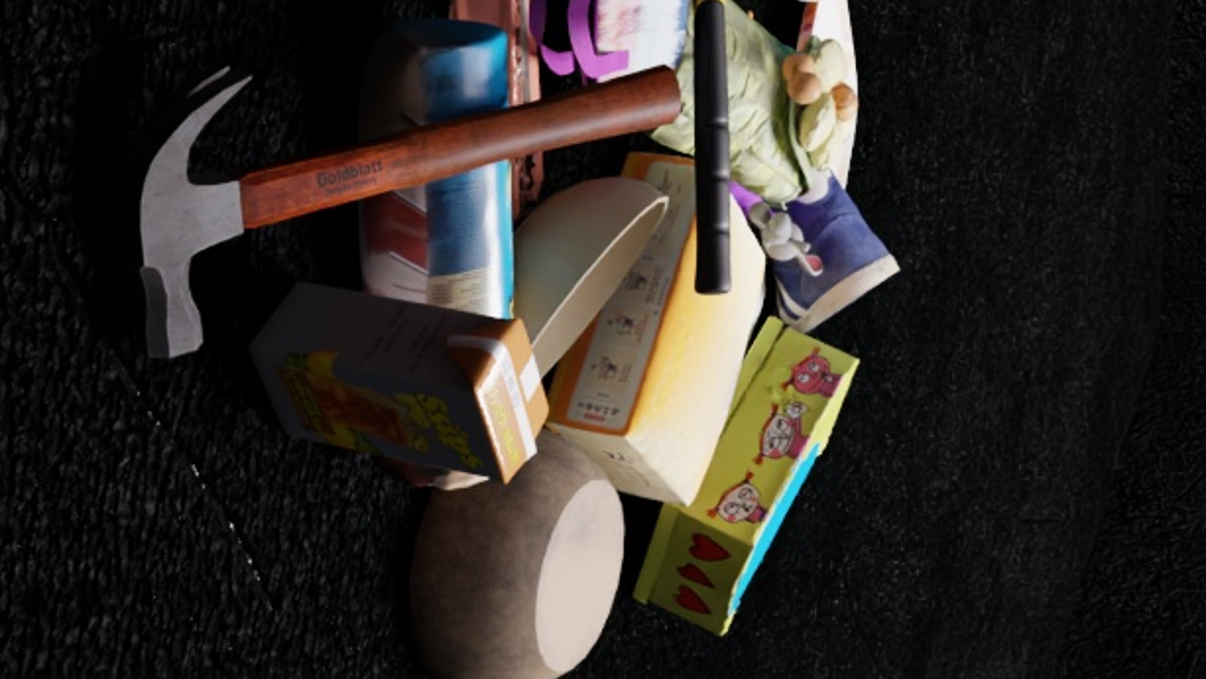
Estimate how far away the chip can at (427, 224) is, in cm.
90.8
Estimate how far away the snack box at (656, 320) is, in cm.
120.5
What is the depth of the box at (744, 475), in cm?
135.5
